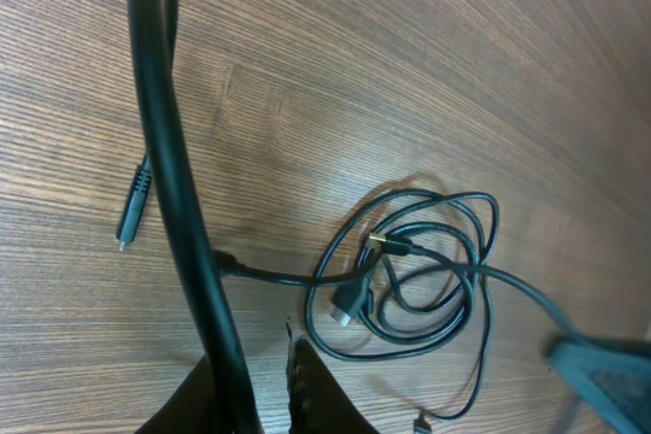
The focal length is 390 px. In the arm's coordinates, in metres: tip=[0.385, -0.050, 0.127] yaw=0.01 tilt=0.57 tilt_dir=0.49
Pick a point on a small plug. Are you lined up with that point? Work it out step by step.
Small plug: pixel (127, 223)
Going straight down, the gripper lands at: (141, 232)
Gap right in the image ≈ -0.008 m
Gap up in the image ≈ 0.007 m
Image right, in the arm's axes = (cos(yaw), sin(yaw)) = (cos(0.01), sin(0.01)) = (1.000, 0.010)
Image up, in the arm's axes = (-sin(yaw), cos(yaw)) = (-0.010, 1.000)
Move = gap right × image right + gap up × image up = -0.008 × (1.000, 0.010) + 0.007 × (-0.010, 1.000) = (-0.008, 0.007) m
Target = tip + move = (0.385, -0.050) + (-0.008, 0.007) = (0.377, -0.043) m
Distance to move = √((-0.008)² + 0.007²) = 0.011 m
Lined up (within 0.02 m)? 0.011 < 0.02, so yes
